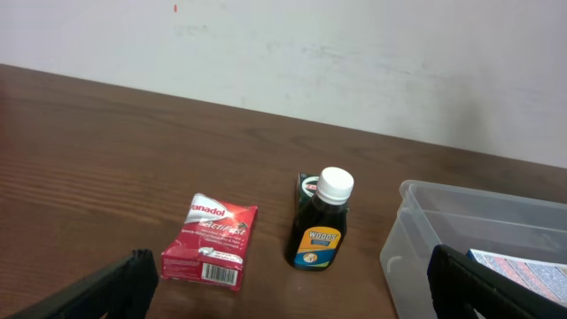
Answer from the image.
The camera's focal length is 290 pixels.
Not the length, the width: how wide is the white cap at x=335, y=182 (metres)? 0.03 metres, roughly.
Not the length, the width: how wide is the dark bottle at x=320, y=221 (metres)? 0.05 metres, roughly.
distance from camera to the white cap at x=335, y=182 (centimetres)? It's about 25 centimetres away.
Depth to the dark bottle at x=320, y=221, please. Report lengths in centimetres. It's roughly 26 centimetres from the lens.
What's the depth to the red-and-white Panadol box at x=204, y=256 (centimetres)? The depth is 25 centimetres.
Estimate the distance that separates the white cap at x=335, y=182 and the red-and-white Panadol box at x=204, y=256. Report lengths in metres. About 0.13 metres, straight-line.
